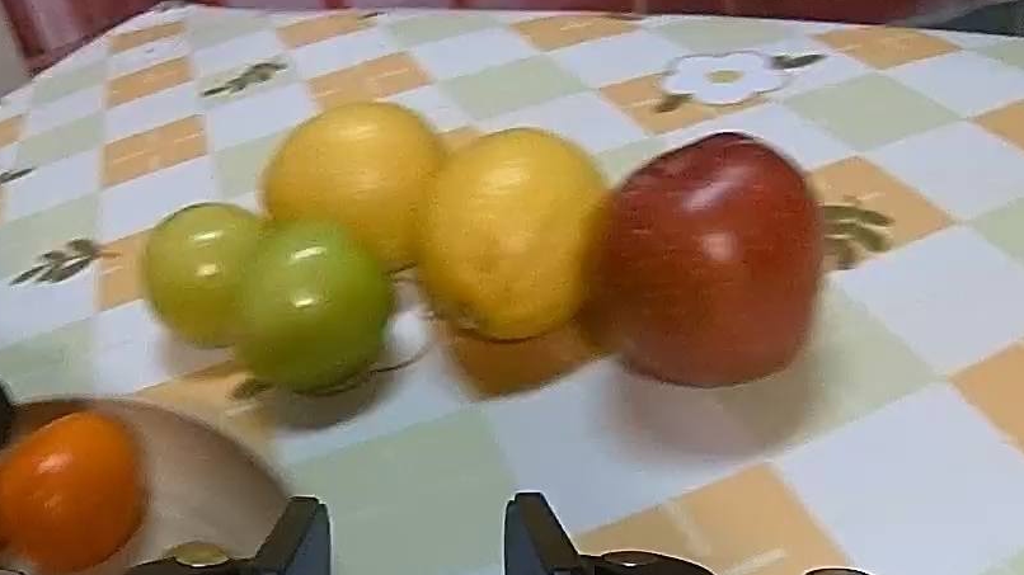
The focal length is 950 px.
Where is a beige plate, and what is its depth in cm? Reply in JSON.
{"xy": [207, 486], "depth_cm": 22.7}
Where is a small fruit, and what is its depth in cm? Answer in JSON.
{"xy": [74, 486], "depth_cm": 21.1}
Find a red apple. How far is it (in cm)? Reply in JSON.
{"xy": [709, 269], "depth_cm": 20.3}
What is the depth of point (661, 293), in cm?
20.9
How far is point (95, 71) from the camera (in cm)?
58.6
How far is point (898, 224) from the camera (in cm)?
27.4
